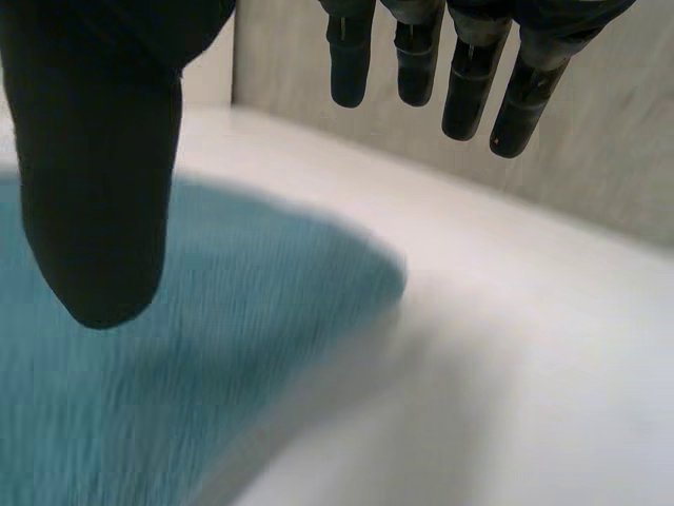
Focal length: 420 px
Operator: checking depth order, the spot at (290, 147) or the spot at (507, 176) nearer the camera?
A. the spot at (507, 176)
B. the spot at (290, 147)
Robot: A
Operator: Say how far the spot at (290, 147) is from the spot at (550, 353).
A. 0.482 m
B. 0.993 m
C. 0.234 m
Robot: A
Operator: What's the as-the-crow-flies distance from the spot at (507, 176) to the spot at (618, 190)?
A. 0.274 m
B. 0.131 m
Robot: B
Operator: Distance between the spot at (427, 387) and the spot at (240, 113) please
A. 0.684 m
B. 1.300 m
C. 0.360 m
Robot: A
Operator: Depth check: which is nearer the camera, the spot at (550, 353) or the spot at (618, 190)?
A. the spot at (618, 190)
B. the spot at (550, 353)
Robot: B
Operator: what depth is the spot at (240, 113) at
A. 0.789 m
B. 0.451 m
C. 0.258 m
D. 0.148 m
Robot: A
Operator: What's the z-distance of the spot at (385, 169) from the camera?
A. 0.616 m
B. 1.331 m
Robot: A
Operator: depth from camera for the spot at (427, 387)
A. 0.372 m
B. 0.242 m
Robot: B
